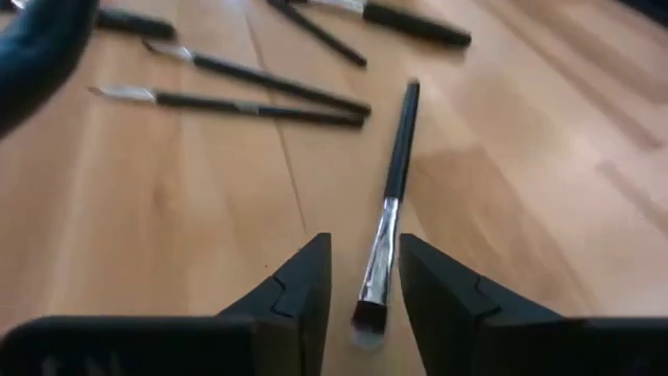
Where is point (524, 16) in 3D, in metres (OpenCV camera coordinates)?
(0.133, -0.124, 0.237)

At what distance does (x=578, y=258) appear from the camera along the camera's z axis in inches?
4.95

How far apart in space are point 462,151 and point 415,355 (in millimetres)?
92

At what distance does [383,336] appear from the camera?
0.107m

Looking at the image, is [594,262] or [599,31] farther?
[599,31]

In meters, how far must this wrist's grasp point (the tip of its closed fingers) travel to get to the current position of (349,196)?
0.034

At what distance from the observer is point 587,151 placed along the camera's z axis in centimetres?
15.8

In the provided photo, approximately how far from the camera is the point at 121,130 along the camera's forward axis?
0.523ft

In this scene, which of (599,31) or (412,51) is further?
(599,31)

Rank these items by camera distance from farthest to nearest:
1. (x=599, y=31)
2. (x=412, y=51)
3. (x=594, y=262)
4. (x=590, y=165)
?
(x=599, y=31)
(x=412, y=51)
(x=590, y=165)
(x=594, y=262)

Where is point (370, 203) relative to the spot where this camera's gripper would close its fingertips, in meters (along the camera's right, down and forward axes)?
(0.004, -0.014, 0.028)

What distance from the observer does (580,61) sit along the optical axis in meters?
0.204

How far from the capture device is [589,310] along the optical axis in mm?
114

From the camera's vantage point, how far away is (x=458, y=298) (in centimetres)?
6.6

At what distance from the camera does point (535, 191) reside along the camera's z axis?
14.4 cm

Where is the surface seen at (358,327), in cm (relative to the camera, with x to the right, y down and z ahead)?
(0.7, 4.3, 10.7)

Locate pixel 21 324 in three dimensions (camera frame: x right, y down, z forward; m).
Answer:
(-0.100, 0.042, 0.107)

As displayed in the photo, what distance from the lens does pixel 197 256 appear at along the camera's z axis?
12.2 centimetres

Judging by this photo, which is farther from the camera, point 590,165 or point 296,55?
point 296,55

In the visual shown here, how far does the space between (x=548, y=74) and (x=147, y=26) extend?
24.3 centimetres

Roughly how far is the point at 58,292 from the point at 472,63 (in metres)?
0.224

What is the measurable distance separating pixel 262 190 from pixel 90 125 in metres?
0.095

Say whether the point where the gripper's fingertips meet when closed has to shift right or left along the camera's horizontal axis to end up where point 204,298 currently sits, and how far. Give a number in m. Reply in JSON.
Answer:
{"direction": "left", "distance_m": 0.055}

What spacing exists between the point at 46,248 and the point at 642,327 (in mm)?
163

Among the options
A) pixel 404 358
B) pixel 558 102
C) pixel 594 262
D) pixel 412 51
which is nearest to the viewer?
pixel 404 358

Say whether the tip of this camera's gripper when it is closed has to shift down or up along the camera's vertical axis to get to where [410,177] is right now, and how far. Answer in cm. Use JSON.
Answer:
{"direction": "up", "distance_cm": 2.5}

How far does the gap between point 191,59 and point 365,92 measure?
0.340ft
